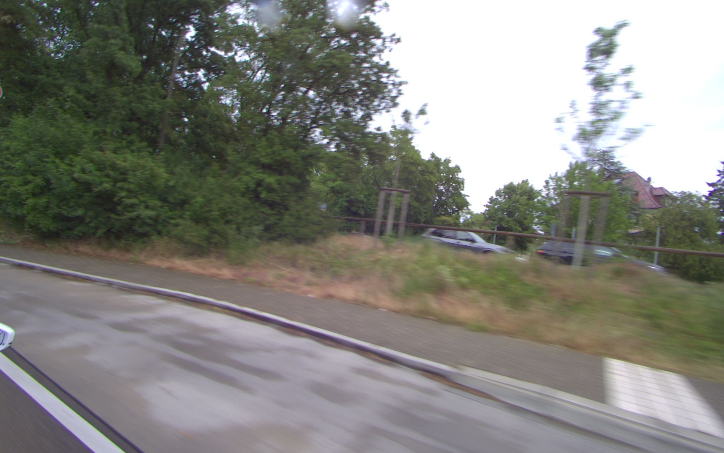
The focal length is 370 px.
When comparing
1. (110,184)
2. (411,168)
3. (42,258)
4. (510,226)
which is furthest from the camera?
(510,226)

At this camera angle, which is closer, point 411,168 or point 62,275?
point 62,275

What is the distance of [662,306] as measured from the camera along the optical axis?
7470 millimetres

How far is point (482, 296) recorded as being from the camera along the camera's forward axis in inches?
329

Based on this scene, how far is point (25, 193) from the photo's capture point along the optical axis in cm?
978

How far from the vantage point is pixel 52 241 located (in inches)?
412

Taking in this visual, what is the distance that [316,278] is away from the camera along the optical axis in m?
9.80

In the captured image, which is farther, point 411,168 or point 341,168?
point 411,168

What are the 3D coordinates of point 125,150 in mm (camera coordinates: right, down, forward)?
(-7436, -2572, 11599)

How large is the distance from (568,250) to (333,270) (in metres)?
10.7

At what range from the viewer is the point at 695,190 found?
35.0 meters

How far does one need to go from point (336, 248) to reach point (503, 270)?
4856mm

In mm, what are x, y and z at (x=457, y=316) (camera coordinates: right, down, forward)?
(1856, 1517, 7379)

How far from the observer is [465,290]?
345 inches

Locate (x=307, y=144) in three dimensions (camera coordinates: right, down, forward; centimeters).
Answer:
(-195, -310, 1295)

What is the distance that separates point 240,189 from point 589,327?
32.0 feet

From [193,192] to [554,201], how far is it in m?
29.4

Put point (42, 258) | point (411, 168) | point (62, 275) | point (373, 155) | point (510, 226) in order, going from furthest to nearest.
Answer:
1. point (510, 226)
2. point (411, 168)
3. point (373, 155)
4. point (42, 258)
5. point (62, 275)

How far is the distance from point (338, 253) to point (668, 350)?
774 cm

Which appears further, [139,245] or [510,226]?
[510,226]

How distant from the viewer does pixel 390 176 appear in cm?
3607

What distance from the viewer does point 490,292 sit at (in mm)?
8656

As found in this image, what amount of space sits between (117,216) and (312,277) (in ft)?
20.8
